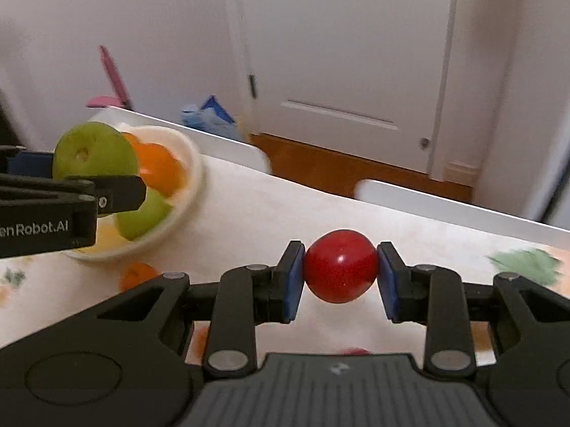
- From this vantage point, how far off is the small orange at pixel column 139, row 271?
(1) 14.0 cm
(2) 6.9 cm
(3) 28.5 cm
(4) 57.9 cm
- 3
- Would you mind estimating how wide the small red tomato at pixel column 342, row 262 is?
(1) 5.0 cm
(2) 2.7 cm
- 2
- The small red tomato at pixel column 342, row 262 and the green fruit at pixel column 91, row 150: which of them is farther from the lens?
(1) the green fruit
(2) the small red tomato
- 1
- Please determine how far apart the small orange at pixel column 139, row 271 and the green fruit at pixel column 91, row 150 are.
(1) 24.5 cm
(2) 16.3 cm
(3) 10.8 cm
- 2
